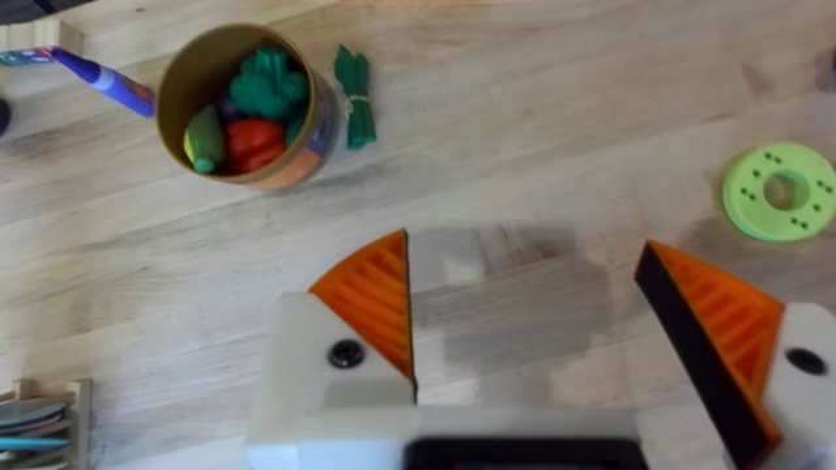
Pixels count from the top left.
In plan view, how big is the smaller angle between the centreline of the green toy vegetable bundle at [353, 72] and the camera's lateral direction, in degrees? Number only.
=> 84
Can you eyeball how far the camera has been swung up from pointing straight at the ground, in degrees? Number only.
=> 8
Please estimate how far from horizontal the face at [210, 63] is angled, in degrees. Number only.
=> 79
